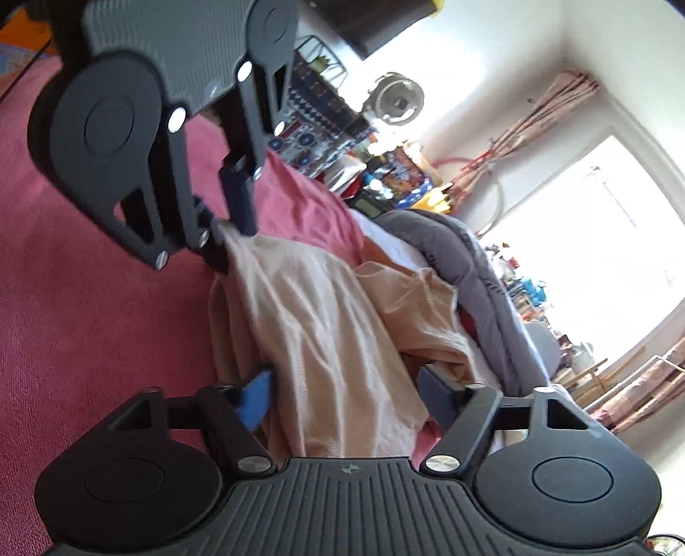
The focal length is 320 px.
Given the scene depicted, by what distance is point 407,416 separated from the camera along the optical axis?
0.867 ft

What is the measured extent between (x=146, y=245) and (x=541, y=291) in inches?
121.43

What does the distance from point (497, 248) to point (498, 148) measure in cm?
92.4

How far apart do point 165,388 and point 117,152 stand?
0.115m

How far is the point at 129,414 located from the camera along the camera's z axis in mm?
67

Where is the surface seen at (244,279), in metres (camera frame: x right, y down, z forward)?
(-0.055, -0.009, 0.160)

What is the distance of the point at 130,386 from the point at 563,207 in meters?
3.283

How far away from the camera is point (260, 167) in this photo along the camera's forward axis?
16.5cm

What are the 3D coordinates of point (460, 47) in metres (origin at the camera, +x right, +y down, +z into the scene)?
(0.687, -1.557, 1.461)

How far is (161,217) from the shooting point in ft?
0.382

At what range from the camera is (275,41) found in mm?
116

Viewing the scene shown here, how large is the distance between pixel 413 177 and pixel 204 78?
1.998 metres

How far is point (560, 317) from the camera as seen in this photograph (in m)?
2.492

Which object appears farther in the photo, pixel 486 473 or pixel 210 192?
pixel 210 192

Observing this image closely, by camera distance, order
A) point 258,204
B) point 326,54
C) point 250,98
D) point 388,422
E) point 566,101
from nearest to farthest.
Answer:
point 250,98
point 388,422
point 258,204
point 326,54
point 566,101

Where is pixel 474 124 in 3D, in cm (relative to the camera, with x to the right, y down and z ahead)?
(100.8, -139.5, 219.4)

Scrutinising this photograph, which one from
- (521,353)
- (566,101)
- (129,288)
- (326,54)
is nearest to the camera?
(129,288)

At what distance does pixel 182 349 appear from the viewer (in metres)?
0.161

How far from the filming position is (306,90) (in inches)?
44.47

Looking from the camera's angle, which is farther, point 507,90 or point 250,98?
point 507,90

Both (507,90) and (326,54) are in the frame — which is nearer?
(326,54)

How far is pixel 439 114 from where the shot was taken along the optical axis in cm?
196.9

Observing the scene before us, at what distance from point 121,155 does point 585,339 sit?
9.656 ft
